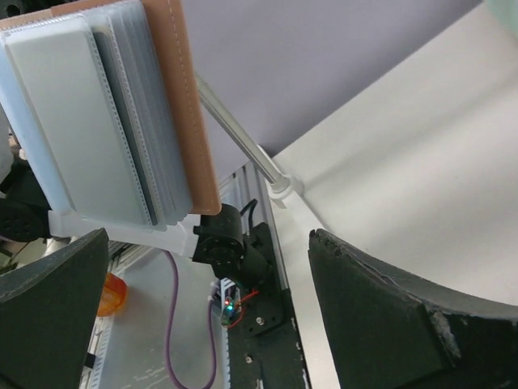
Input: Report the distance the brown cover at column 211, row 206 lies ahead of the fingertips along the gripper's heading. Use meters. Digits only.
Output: 0.030
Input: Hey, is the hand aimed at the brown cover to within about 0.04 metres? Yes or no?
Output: Yes
